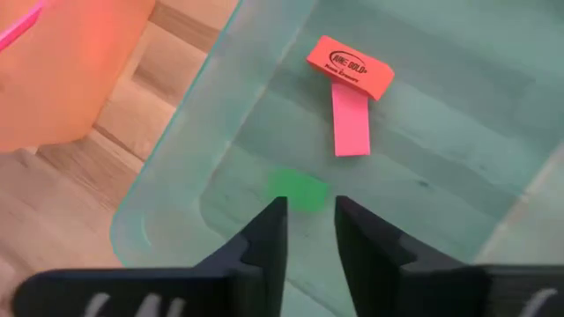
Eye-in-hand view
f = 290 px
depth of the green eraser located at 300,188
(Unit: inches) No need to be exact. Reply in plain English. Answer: Maybe 7 inches.
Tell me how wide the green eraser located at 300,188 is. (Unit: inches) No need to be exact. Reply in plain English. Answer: 1 inch wide.
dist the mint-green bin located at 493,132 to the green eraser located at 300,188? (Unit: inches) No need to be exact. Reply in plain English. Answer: The distance is about 5 inches.
